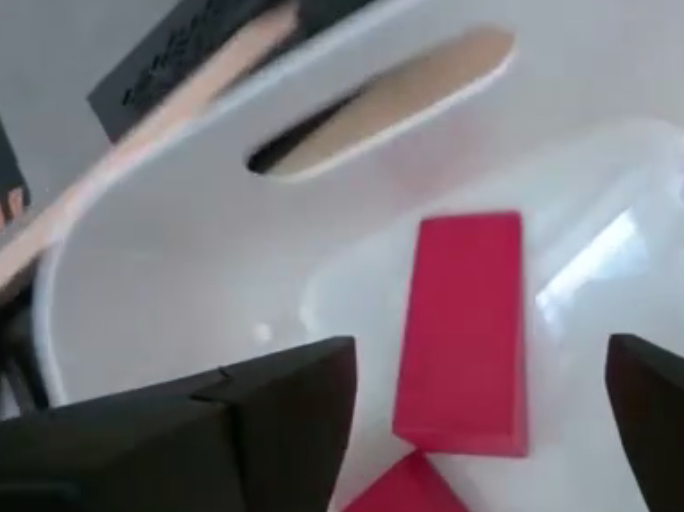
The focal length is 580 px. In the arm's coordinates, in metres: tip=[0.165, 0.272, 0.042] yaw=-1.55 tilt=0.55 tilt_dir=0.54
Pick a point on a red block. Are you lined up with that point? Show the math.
Red block: pixel (459, 410)
Going straight down, the gripper lands at: (514, 355)
Error right in the image ≈ -0.014 m
Error up in the image ≈ -0.015 m
Image right, in the arm's axes = (cos(yaw), sin(yaw)) = (cos(-1.55), sin(-1.55)) = (0.021, -1.000)
Image up, in the arm's axes = (-sin(yaw), cos(yaw)) = (1.000, 0.021)
Move = error right × image right + error up × image up = -0.014 × (0.021, -1.000) + (-0.015) × (1.000, 0.021) = (-0.015, 0.014) m
Goal = tip + move = (0.165, 0.272) + (-0.015, 0.014) = (0.150, 0.286) m
Distance to move = √((-0.015)² + 0.014²) = 0.021 m
Lined up (within 0.02 m)? 0.021 ≥ 0.02, so no
